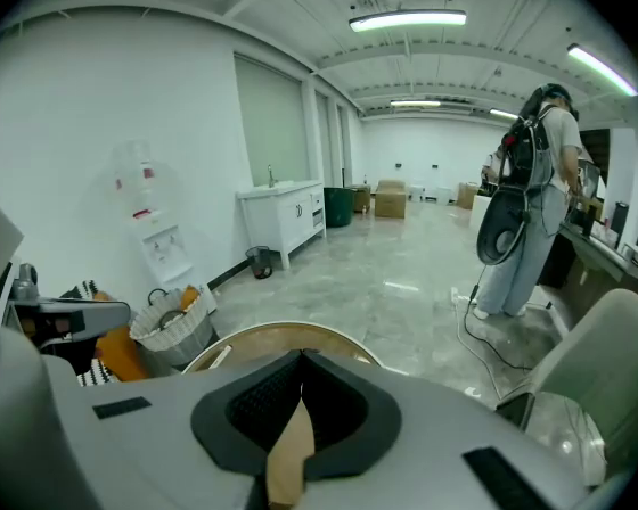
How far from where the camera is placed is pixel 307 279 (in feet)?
5.125

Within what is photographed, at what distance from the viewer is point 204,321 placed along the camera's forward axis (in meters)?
0.794

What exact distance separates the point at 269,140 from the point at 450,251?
2.662 m

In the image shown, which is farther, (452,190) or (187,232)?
(452,190)

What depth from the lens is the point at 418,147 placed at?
14.095 feet

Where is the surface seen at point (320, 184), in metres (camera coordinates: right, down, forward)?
(0.029, -0.885, 2.106)

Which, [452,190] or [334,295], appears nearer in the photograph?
[334,295]

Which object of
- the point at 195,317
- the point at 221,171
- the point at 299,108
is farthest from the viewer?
the point at 299,108

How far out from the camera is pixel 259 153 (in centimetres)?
186.4

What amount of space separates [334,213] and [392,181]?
5.619ft

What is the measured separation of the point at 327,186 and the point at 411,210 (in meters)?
2.008

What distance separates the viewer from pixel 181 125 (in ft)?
3.081

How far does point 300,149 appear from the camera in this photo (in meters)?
2.623

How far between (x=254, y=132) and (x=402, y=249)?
2.238 meters

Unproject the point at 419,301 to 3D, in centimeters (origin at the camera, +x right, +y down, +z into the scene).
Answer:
(76.8, 33.9, 119.3)

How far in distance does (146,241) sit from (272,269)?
118.9cm

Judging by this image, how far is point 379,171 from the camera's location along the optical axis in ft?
16.736

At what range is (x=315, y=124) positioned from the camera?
2.609 m

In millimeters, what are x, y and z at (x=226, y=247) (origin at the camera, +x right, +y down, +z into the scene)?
(-909, -81, 1553)

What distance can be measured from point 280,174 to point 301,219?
949 mm

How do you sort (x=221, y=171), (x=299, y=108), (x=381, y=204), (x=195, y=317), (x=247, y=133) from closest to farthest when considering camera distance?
(x=195, y=317) → (x=221, y=171) → (x=247, y=133) → (x=299, y=108) → (x=381, y=204)

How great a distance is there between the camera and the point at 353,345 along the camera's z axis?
0.465 meters

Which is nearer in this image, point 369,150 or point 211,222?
point 211,222
